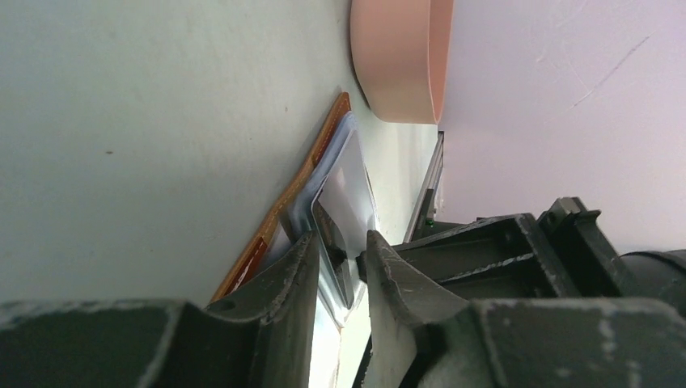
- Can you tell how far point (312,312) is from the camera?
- 5 inches
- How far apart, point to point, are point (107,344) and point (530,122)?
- 29 inches
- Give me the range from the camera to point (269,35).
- 5 inches
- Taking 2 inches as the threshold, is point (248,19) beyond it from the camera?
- Yes
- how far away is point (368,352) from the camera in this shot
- 11 inches
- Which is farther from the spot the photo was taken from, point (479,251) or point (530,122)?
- Point (530,122)
